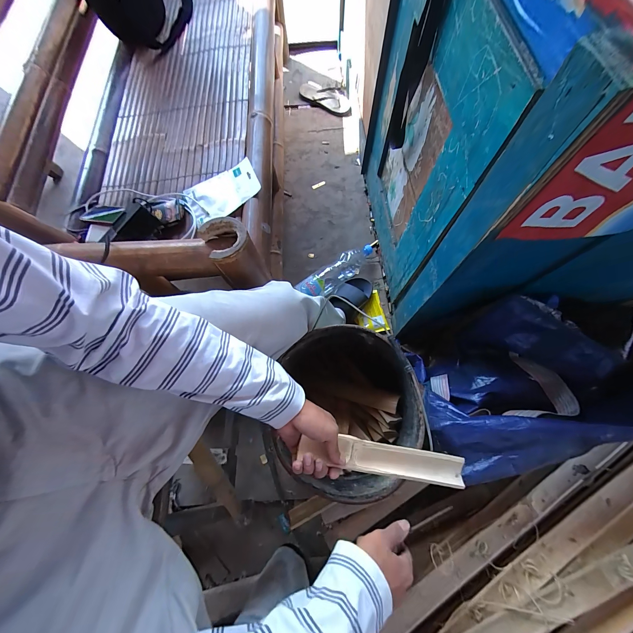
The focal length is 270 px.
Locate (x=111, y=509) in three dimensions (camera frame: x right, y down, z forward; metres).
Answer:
(-0.241, 0.227, 0.316)

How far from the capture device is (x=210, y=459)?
57.4cm

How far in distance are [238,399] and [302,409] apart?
0.295ft

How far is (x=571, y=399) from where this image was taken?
52.6cm

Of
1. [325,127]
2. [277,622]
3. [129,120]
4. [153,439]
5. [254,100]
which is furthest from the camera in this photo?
[325,127]

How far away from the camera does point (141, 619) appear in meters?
0.28

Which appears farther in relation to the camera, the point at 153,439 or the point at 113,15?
the point at 113,15

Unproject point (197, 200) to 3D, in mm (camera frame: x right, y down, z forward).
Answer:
(-307, -299, 694)

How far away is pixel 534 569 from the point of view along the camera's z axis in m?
0.50

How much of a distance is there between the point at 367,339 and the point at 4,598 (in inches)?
22.15

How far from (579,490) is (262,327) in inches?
28.27

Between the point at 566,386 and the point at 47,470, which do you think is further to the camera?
the point at 566,386

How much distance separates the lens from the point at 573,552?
1.657 ft

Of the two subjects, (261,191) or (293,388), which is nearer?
(293,388)

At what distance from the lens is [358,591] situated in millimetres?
295

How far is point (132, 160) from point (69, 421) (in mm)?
788

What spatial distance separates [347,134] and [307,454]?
125.9cm

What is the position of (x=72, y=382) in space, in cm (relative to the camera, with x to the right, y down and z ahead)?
(-29.9, 8.0, 32.9)

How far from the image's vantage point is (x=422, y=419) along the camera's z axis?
469 mm

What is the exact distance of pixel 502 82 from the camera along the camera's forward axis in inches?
12.81

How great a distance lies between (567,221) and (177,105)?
1.04m

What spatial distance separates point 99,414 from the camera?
341 mm

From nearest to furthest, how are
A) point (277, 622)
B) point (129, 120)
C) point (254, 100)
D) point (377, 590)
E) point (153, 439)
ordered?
point (277, 622) < point (377, 590) < point (153, 439) < point (254, 100) < point (129, 120)
